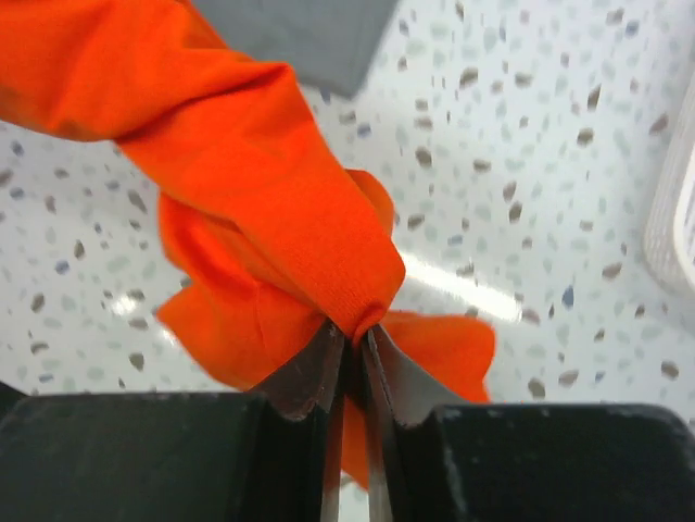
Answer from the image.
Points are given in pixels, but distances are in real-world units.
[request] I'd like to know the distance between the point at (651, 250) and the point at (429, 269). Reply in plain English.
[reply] Straight-line distance, the point at (651, 250) to the point at (429, 269): 0.218 metres.
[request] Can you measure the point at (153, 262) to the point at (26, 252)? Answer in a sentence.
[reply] The actual distance between the point at (153, 262) and the point at (26, 252) is close to 0.144 metres.
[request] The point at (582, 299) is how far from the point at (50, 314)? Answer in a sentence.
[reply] As the crow flies, the point at (50, 314) to the point at (582, 299) is 0.565 metres.
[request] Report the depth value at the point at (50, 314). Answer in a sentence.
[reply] In this image, the depth of the point at (50, 314) is roughly 0.456 metres.
